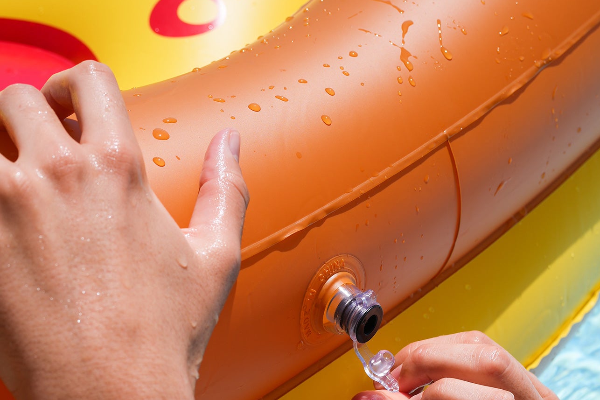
Input: what length is the air valve
[a] 0.058 metres [b] 0.141 metres [c] 0.090 metres [d] 0.037 metres
Output: [a] 0.058 metres
